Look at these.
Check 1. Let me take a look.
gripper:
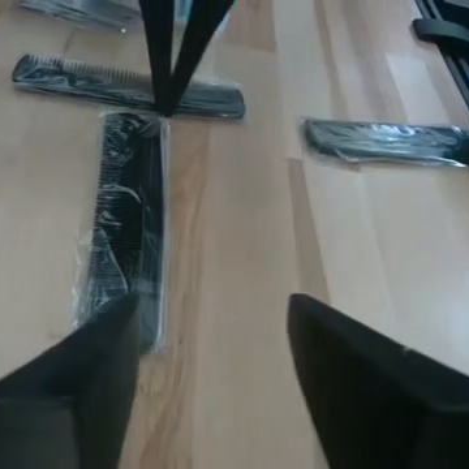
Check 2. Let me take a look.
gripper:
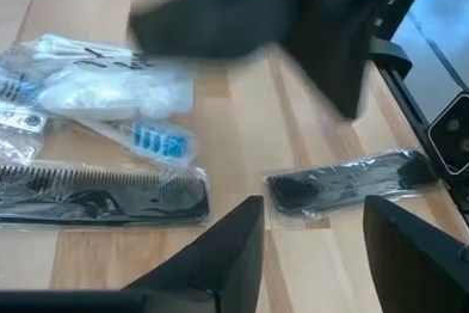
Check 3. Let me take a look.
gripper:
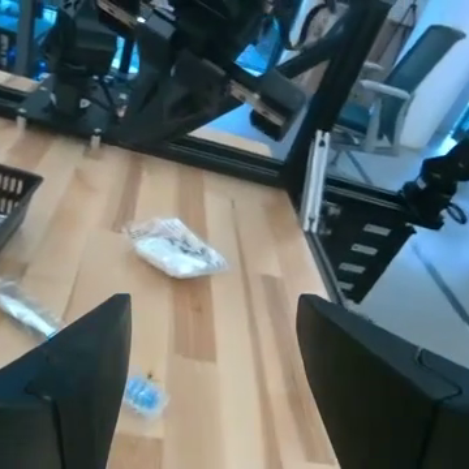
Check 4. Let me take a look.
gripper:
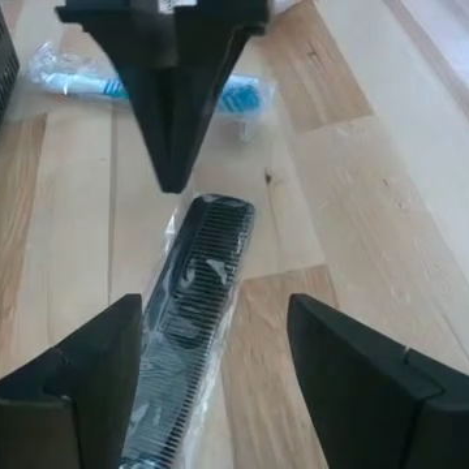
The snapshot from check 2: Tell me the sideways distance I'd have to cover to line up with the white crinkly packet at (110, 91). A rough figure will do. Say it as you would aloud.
left by four inches
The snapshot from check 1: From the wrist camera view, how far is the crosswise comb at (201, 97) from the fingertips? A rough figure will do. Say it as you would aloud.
seven inches
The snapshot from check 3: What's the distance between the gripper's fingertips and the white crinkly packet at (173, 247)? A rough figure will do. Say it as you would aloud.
thirteen inches
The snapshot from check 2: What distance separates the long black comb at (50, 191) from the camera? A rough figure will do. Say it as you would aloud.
seven inches
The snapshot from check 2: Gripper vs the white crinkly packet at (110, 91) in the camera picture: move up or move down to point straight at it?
up
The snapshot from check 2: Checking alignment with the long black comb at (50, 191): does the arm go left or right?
left
